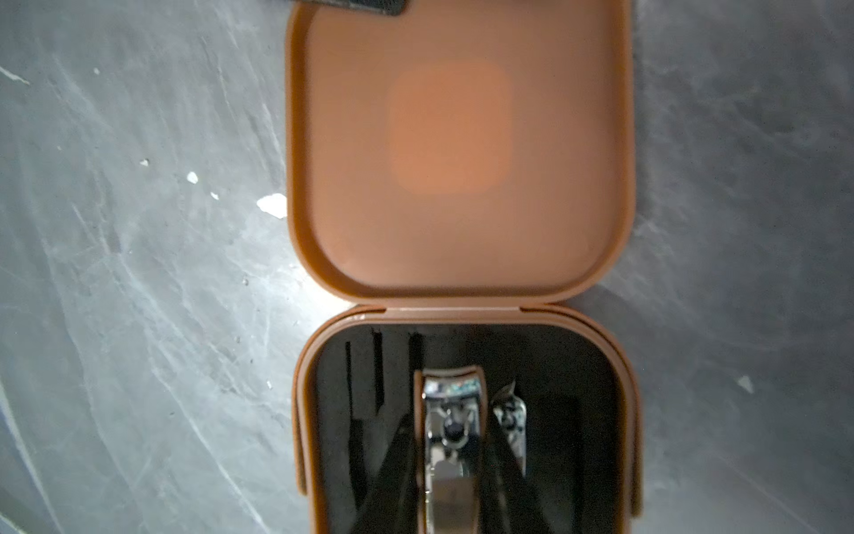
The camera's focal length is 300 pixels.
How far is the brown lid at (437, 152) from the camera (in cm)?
9.9
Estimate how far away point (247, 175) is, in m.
0.114
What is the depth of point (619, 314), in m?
0.103
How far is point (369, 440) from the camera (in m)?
0.105
